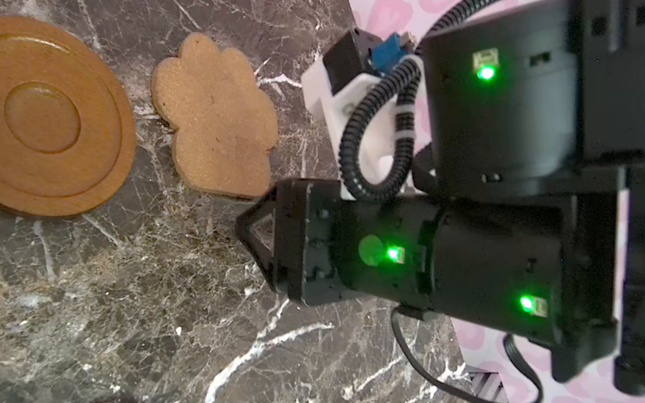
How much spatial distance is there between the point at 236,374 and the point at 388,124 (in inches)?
7.29

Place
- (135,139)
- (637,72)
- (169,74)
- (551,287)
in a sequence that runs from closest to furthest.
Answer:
(637,72) < (551,287) < (135,139) < (169,74)

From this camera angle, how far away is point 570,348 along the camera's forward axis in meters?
0.179

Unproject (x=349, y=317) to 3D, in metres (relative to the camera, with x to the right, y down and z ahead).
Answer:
(0.022, 0.103, 0.389)

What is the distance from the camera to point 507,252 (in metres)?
0.178

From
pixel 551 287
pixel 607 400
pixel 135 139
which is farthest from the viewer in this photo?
pixel 607 400

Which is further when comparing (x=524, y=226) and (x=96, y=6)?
(x=96, y=6)

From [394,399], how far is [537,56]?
34.6cm

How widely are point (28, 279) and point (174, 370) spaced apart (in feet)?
0.337

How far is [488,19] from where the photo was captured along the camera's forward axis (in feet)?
0.493

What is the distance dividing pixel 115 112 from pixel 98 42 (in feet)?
0.169

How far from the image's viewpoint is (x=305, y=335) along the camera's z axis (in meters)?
0.340

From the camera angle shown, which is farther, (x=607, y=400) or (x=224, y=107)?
(x=607, y=400)

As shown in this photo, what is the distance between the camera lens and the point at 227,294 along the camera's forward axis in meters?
0.288

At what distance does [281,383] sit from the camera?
1.007 feet

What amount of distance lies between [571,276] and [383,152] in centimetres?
10.9

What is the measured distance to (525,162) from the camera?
0.159 metres

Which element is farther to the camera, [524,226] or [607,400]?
[607,400]

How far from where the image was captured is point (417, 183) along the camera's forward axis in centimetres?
22.9

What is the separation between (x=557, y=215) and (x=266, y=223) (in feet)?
0.671

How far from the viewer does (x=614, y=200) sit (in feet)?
0.503

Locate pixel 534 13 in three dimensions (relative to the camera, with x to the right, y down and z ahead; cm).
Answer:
(6.2, -5.3, 14.7)

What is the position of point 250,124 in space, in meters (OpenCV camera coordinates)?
(-0.062, -0.058, 0.339)
